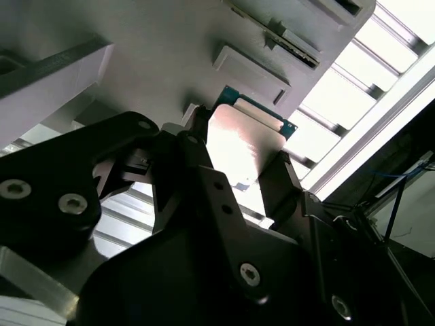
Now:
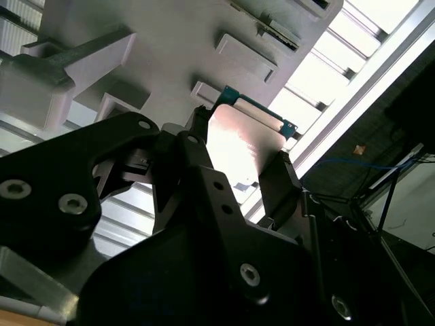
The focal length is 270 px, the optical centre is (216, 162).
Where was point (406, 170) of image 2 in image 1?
[413, 177]
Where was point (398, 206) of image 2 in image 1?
[404, 214]
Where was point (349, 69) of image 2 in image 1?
[375, 87]
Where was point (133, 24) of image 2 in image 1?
[109, 33]
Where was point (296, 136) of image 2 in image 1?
[309, 163]
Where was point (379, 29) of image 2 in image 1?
[416, 38]
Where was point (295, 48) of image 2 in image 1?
[314, 65]
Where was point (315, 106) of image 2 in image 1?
[333, 129]
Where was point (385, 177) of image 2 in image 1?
[391, 186]
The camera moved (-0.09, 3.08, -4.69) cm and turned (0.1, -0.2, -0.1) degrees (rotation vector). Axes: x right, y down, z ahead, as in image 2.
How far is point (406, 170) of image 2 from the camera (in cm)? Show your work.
Match in image 1: (413, 177)
Lens distortion: small
Without the rotation = (413, 177) rotated by (-0.1, 0.2, 0.1) degrees = (414, 178)
Shift in x = 414 - 406 = 8 px, too small to triangulate
Estimated depth ~ 111.3 cm
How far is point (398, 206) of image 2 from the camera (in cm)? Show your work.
Match in image 1: (404, 214)
Lens distortion: small
Without the rotation = (404, 214) rotated by (-0.1, 0.2, 0.1) degrees = (405, 215)
Shift in y = 215 - 206 = 9 px, too small to triangulate
Estimated depth ~ 123.3 cm
